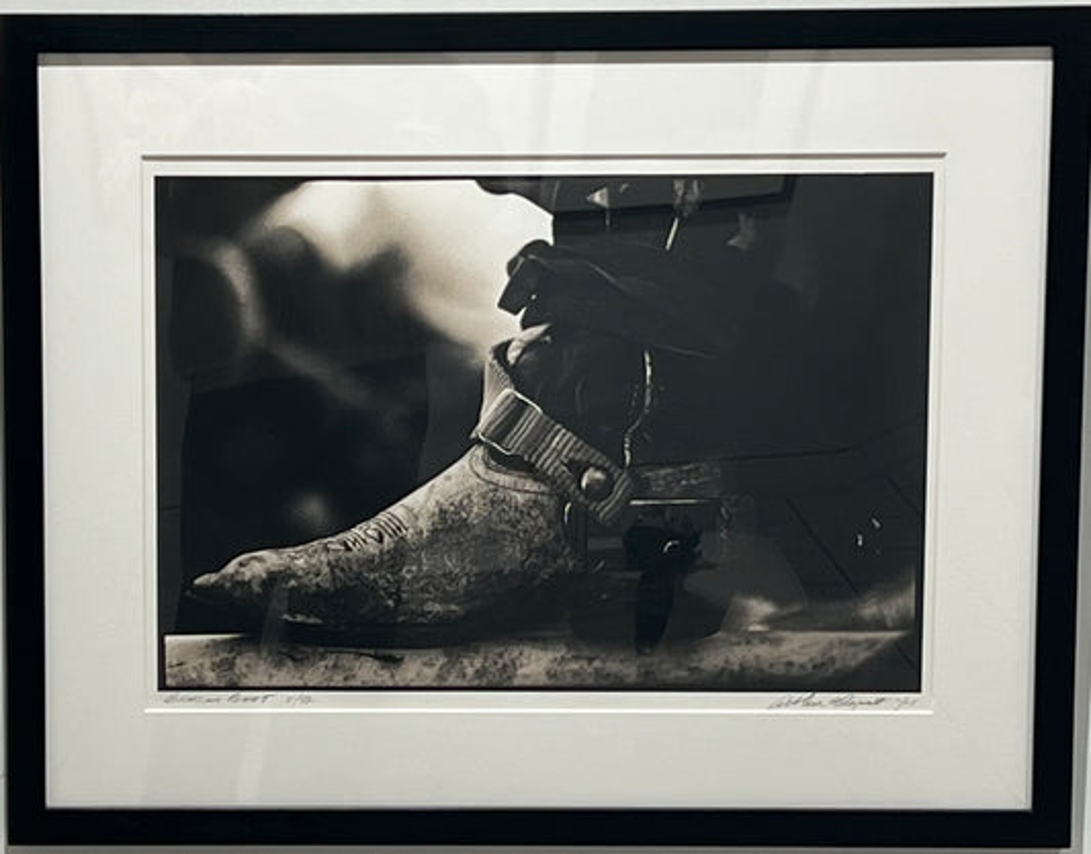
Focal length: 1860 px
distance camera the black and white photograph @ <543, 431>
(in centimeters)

Approximately 108.7 cm

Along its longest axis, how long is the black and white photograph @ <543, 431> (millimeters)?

Approximately 445 mm

